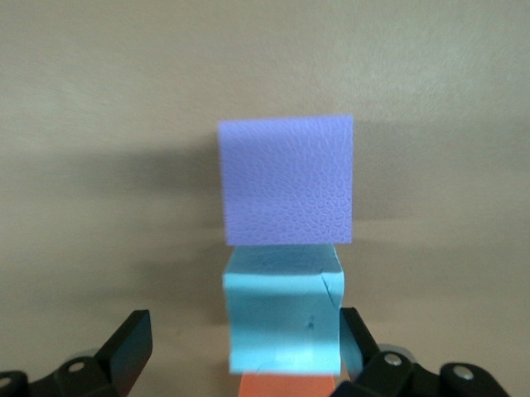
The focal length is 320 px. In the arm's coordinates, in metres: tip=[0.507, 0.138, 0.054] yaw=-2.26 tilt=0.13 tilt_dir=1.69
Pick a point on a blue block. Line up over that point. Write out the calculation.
Blue block: pixel (284, 289)
Spot straight below the gripper: (245, 316)
Error right in the picture ≈ 0.020 m
Error up in the picture ≈ 0.017 m
Picture right, in the arm's axes = (cos(yaw), sin(yaw)) = (cos(-2.26), sin(-2.26)) = (-0.636, -0.772)
Picture up, in the arm's axes = (-sin(yaw), cos(yaw)) = (0.772, -0.636)
Move = error right · picture right + error up · picture up = 0.020 · (-0.636, -0.772) + 0.017 · (0.772, -0.636) = (0.000, -0.026) m
New position = tip + move = (0.507, 0.138) + (0.000, -0.026) = (0.507, 0.112) m
Length of the move = √(0.000² + (-0.026)²) = 0.026 m
Lined up before the move (within 0.02 m)? 0.026 ≥ 0.02, so no
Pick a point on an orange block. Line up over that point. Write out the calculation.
Orange block: pixel (262, 385)
Spot straight below the gripper: (245, 316)
Error right in the picture ≈ 0.005 m
Error up in the picture ≈ -0.070 m
Picture right, in the arm's axes = (cos(yaw), sin(yaw)) = (cos(-2.26), sin(-2.26)) = (-0.636, -0.772)
Picture up, in the arm's axes = (-sin(yaw), cos(yaw)) = (0.772, -0.636)
Move = error right · picture right + error up · picture up = 0.005 · (-0.636, -0.772) + (-0.070) · (0.772, -0.636) = (-0.057, 0.041) m
New position = tip + move = (0.507, 0.138) + (-0.057, 0.041) = (0.450, 0.179) m
Length of the move = √((-0.057)² + 0.041²) = 0.070 m
Lined up before the move (within 0.02 m)? 0.070 ≥ 0.02, so no
